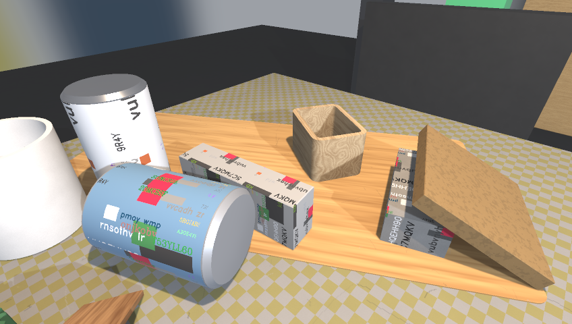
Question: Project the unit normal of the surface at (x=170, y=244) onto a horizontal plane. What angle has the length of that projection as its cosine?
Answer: 28 degrees

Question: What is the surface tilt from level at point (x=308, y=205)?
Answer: 90 degrees

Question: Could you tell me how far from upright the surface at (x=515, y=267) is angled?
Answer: 0 degrees

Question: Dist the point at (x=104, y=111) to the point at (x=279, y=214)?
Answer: 16.0 cm

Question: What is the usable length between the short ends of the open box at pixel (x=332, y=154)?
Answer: 7.6 cm

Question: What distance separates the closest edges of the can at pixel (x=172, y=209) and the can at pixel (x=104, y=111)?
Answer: 0.3 cm

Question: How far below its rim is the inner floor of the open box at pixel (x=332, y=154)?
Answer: 4.8 cm

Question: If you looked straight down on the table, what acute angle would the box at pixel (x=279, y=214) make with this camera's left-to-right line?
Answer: 34 degrees

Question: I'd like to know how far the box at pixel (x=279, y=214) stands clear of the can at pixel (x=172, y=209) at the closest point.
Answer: 0.5 cm

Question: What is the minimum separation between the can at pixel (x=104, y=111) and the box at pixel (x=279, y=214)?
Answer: 1.5 cm

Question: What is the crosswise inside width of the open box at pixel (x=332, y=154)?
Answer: 5.2 cm

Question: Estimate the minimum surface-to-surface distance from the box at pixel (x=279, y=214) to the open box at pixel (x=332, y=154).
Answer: 6.4 cm

